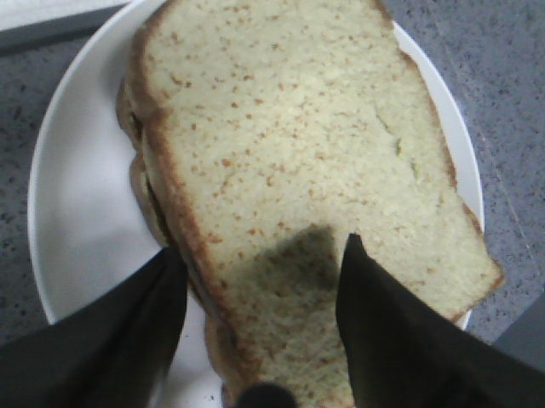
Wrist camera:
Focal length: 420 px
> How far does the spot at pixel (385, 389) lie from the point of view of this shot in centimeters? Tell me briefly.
Somewhere near 9.1 cm.
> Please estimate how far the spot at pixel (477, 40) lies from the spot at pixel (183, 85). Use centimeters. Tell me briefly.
About 19.0 cm, straight-line.
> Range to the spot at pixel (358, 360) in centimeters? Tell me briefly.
Approximately 10.7 cm.
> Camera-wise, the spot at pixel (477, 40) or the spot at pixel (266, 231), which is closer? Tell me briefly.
The spot at pixel (266, 231), I think.
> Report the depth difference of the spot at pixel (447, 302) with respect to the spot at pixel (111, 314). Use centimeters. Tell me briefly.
by 7.4 cm
